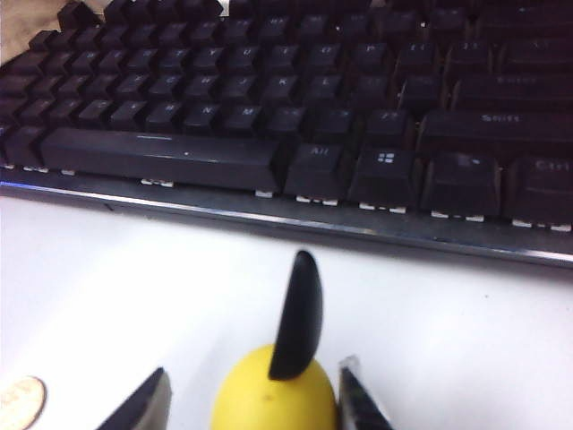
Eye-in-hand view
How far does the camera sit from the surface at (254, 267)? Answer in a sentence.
The surface at (254, 267) sits 16.2 cm from the camera.
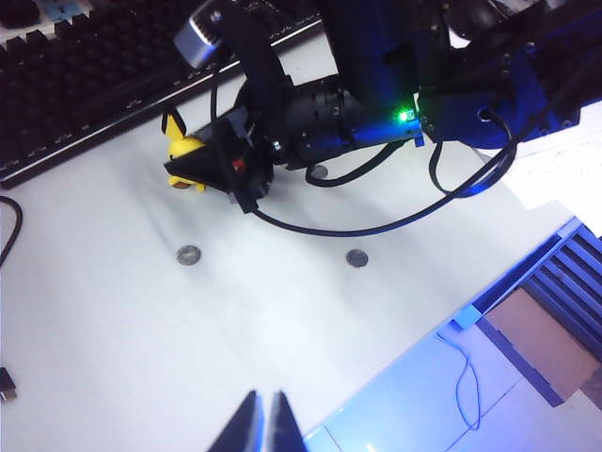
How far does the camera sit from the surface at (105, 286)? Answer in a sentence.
The surface at (105, 286) sits 32.1 cm from the camera.
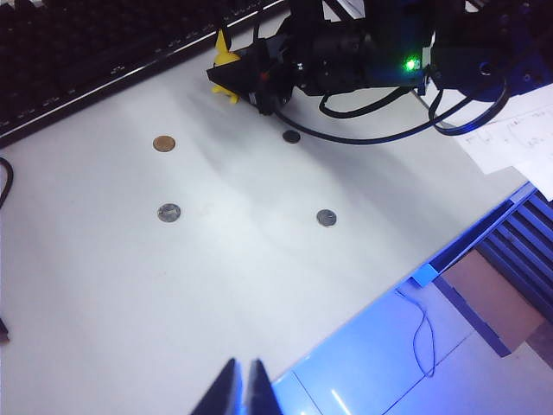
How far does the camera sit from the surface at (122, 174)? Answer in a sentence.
The surface at (122, 174) sits 35.5 cm from the camera.
